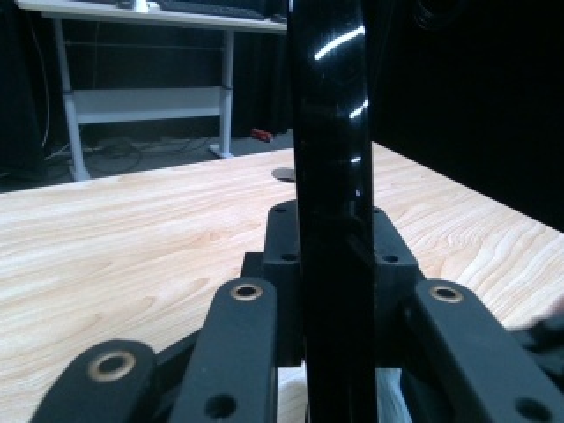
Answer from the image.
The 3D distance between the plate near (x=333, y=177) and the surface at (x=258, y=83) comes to 229.4cm.
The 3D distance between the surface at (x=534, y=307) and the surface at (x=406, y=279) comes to 37.9cm.
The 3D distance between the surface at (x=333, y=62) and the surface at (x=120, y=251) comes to 35.2cm.
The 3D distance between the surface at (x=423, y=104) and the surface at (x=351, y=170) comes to 90.0cm.
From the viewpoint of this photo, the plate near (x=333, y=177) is 6.6cm away.
